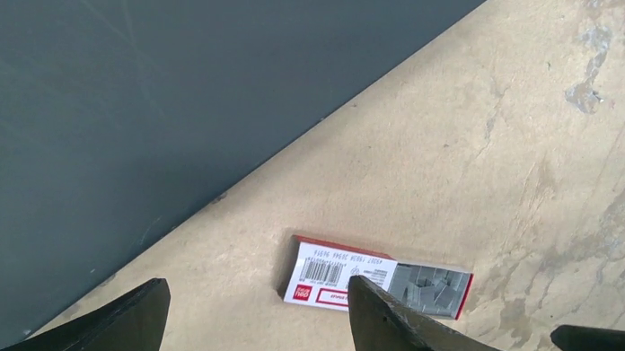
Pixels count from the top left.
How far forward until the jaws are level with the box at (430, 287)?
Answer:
approx. 5.8 cm
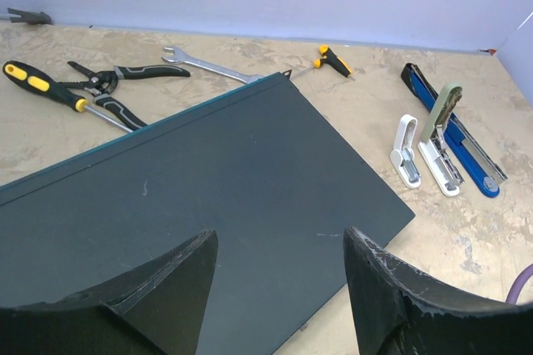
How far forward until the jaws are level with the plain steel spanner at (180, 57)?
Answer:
approx. 39.8 cm
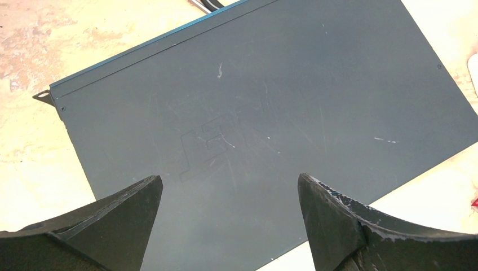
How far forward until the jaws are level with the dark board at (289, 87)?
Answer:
approx. 15.7 cm
